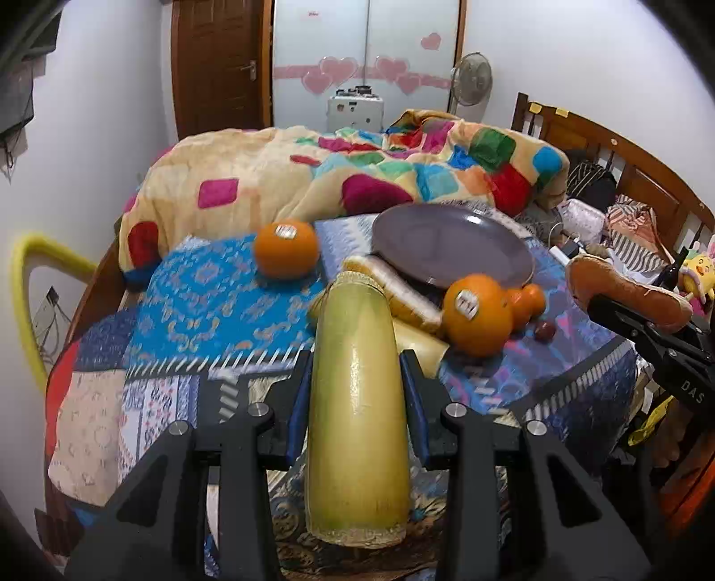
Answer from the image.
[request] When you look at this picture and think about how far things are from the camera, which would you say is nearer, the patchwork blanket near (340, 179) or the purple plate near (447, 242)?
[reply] The purple plate
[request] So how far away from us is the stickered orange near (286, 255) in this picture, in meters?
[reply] 0.241 meters
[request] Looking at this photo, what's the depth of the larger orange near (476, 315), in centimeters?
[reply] 17.2 centimeters
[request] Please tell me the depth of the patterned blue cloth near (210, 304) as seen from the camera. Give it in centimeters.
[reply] 23.9 centimeters
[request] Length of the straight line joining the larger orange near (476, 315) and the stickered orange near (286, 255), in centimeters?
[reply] 16.7 centimeters
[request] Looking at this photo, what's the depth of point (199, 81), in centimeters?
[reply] 162.8 centimeters
